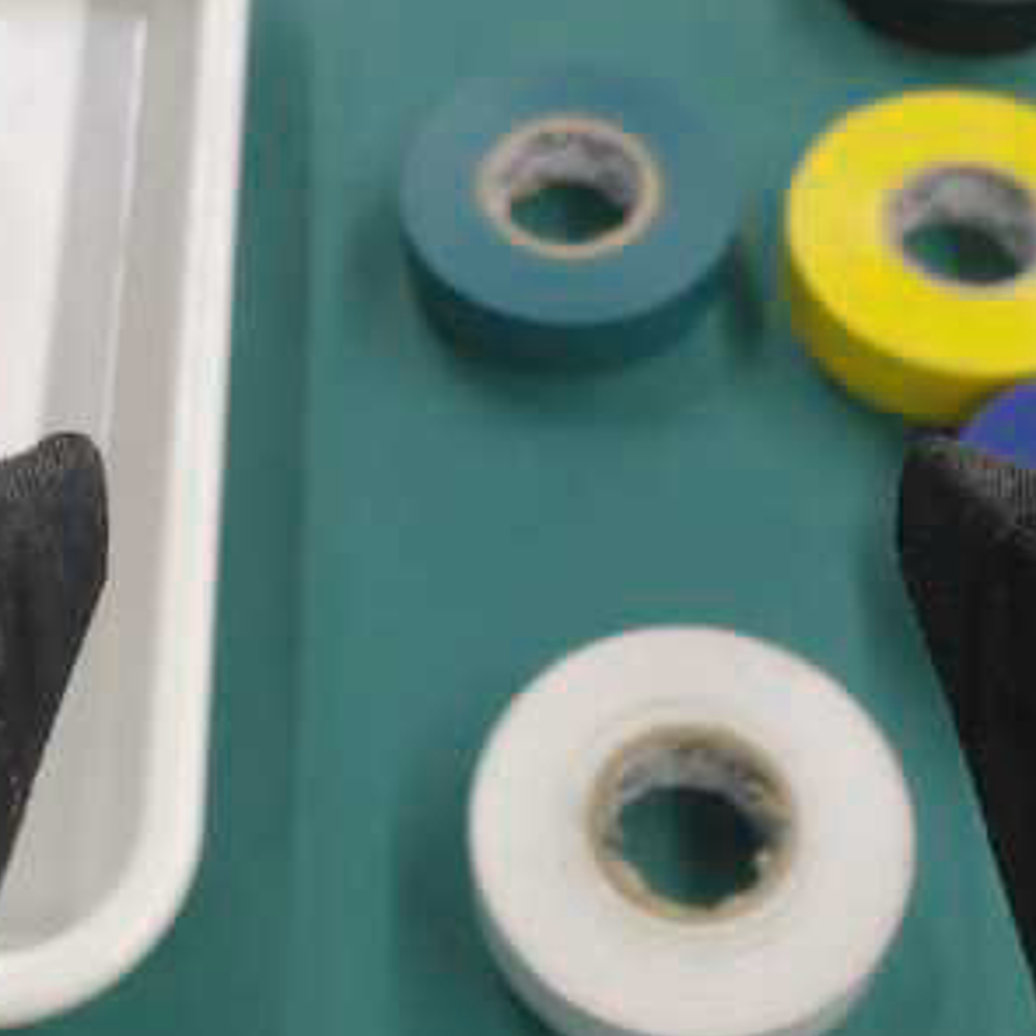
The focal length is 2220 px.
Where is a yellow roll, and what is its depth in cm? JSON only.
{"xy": [918, 341], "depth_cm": 44.6}
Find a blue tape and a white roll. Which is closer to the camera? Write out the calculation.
Blue tape: pixel (607, 299), depth ≈ 45.0 cm
White roll: pixel (670, 988), depth ≈ 36.7 cm
Comparison: 36.7 < 45.0
Closer to the camera: white roll
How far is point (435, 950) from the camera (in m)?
0.39
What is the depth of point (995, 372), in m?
0.44
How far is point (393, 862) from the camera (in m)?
0.40
